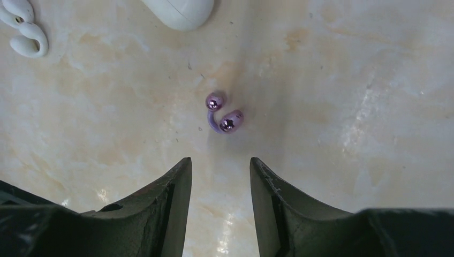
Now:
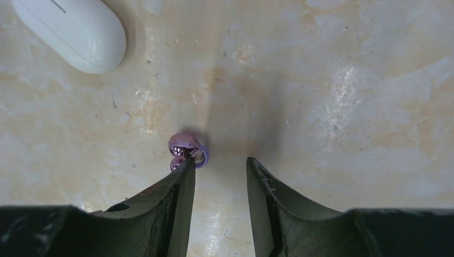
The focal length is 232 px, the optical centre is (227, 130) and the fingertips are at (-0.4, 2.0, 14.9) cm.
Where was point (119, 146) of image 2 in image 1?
[188, 109]
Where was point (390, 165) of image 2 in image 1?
out of view
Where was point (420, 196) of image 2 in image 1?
out of view
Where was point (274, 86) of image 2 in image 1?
[358, 48]
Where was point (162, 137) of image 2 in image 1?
[233, 100]
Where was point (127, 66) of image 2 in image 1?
[209, 27]
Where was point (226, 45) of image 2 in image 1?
[313, 6]
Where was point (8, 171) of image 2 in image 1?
[76, 132]
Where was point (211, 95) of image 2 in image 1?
[291, 56]
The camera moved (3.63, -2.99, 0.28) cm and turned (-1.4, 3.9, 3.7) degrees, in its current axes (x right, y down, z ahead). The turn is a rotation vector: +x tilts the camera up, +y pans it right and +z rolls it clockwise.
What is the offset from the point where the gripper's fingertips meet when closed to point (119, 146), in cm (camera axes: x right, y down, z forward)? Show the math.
Same point in image 1: (188, 109)
Lens distortion: small
With the camera's turn undone = (188, 109) rotated by (1.4, -3.9, -3.7) degrees = (170, 106)
Parallax in x = 170 − 119 = 51 px
Pixels from centre = 170 − 227 = -57 px
Depth = (focal length × move right − pixels from centre × move ahead) ÷ parallax = (232 × 3.63 − (-57) × 0.28) ÷ 51 = (842.16 − (-15.96)) ÷ 51 = 858.12 ÷ 51 = 16.8 cm
Right of the camera = (x − centre x) × depth ÷ focal length = (119 − 227) × 16.8 ÷ 232 = -7.8 cm
Down from the camera = (y − centre y) × depth ÷ focal length = (146 − 130) × 16.8 ÷ 232 = 1.2 cm
Offset = (right, down, depth) − fingertips = (-7.8, 1.2, 16.8) − (-0.4, 2.0, 14.9) = (-7.4, -0.8, 1.9) cm
Would closing now pinch that exact spot? no
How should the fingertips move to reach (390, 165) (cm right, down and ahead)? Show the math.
Same point in image 1: out of view, so can't triangulate
Depth ≈ 13.5 cm
Right of the camera = (x − centre x) × depth ÷ focal length = (390 − 227) × 13.5 ÷ 232 = 9.5 cm
Down from the camera = (y − centre y) × depth ÷ focal length = (165 − 130) × 13.5 ÷ 232 = 2.0 cm
Offset = (right, down, depth) − fingertips = (9.5, 2.0, 13.5) − (-0.4, 2.0, 14.9) = (9.9, 0.0, -1.4) cm
Would closing now pinch that exact spot? no
